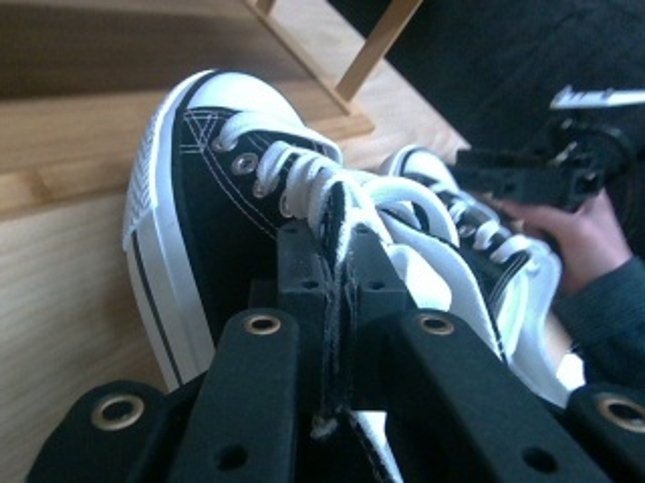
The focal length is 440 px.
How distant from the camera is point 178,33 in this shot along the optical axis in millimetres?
352

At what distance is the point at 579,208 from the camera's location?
39.5 centimetres

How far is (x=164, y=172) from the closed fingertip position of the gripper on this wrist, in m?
0.062

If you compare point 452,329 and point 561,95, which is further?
point 561,95

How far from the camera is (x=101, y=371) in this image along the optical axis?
17.7cm

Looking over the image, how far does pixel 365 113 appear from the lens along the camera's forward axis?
45.8 cm

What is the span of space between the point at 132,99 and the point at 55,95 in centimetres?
4.7

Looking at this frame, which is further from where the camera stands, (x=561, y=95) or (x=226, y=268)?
(x=561, y=95)

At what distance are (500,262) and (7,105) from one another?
0.293 meters

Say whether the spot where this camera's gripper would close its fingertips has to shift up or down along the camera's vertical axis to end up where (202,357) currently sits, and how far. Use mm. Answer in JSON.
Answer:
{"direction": "down", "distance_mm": 24}

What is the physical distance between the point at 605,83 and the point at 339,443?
123.4cm

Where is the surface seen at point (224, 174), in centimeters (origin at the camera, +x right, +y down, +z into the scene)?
(-3.7, -2.5, 16.2)

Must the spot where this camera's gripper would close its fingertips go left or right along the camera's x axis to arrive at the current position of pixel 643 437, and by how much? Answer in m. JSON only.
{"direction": "right", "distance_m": 0.039}

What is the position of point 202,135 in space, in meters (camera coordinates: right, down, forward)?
(-0.047, -0.042, 0.168)

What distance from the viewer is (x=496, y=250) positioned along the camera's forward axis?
0.270 m

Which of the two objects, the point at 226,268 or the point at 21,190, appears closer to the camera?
the point at 226,268

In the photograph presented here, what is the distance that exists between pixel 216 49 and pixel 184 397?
368 mm

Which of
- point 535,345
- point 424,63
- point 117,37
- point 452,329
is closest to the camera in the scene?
point 452,329

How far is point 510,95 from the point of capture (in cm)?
118.0

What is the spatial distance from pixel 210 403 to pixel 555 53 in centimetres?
127.7

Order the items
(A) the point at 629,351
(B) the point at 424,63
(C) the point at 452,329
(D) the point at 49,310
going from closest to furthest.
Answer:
1. (C) the point at 452,329
2. (D) the point at 49,310
3. (A) the point at 629,351
4. (B) the point at 424,63

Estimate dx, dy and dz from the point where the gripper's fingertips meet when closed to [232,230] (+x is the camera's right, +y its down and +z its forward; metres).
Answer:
(-0.030, -0.010, 0.034)

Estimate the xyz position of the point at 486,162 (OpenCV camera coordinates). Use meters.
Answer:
(0.166, -0.082, 0.464)

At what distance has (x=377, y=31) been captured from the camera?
38.3 cm

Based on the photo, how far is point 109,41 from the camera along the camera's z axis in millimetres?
299

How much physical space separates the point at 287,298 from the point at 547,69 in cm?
125.2

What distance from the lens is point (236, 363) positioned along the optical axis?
63 mm
